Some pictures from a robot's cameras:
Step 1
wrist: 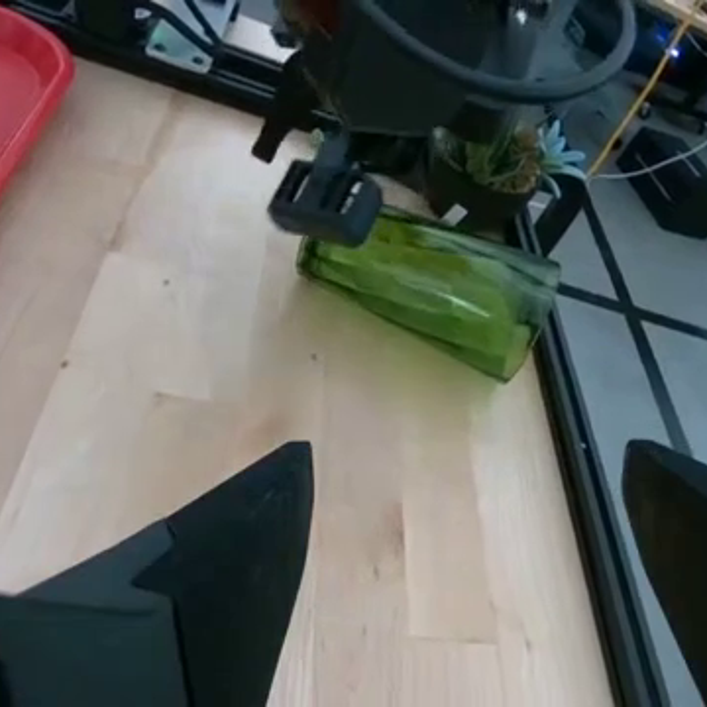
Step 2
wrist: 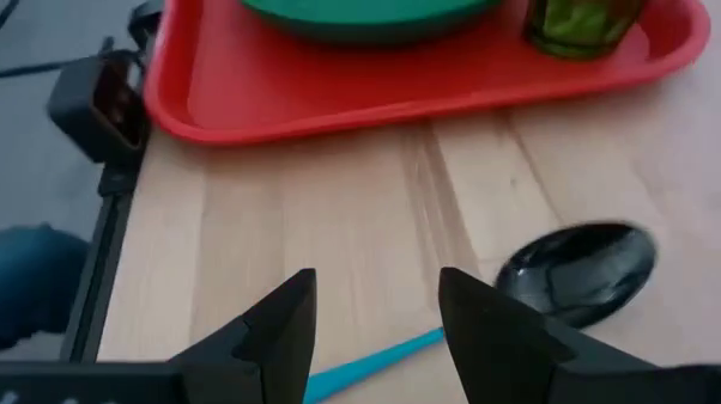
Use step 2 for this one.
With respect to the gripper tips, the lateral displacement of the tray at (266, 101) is 6.0 cm left.
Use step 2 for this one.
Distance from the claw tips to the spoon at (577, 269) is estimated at 10.0 cm.
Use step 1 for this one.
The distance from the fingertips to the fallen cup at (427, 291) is 31.4 cm.
